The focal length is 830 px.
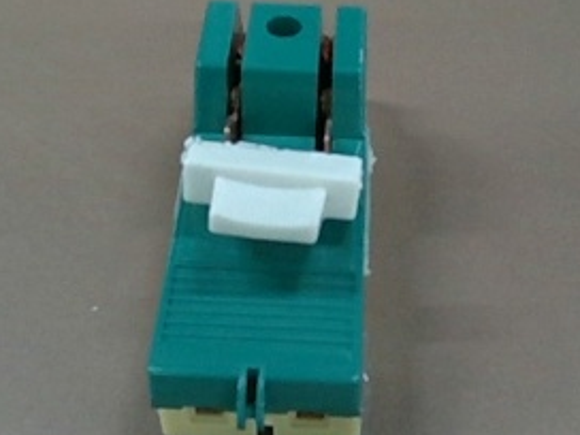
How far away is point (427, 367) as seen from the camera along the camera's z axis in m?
0.196

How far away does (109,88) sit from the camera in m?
0.267

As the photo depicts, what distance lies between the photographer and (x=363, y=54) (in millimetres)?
204

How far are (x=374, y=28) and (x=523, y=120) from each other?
0.210 ft

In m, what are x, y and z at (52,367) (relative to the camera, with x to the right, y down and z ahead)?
(-0.056, 0.036, 0.197)

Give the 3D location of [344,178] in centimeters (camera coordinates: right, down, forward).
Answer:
(1.2, -0.8, 17.5)

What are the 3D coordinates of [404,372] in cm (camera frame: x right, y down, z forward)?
(2.7, 3.7, 19.5)

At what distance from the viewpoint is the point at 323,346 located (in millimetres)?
167

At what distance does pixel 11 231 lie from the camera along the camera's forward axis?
0.227 m

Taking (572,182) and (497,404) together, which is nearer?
(497,404)

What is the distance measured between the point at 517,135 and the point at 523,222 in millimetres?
36

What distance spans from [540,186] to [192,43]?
124 millimetres

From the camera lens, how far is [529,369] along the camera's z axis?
19.5 centimetres

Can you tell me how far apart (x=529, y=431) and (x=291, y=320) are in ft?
0.204

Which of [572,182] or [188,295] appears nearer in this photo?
[188,295]

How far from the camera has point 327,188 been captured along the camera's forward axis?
17.5 centimetres

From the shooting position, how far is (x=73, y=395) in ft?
0.631

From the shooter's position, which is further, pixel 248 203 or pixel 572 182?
pixel 572 182

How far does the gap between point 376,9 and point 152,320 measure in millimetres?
148

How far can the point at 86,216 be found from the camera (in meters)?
0.231
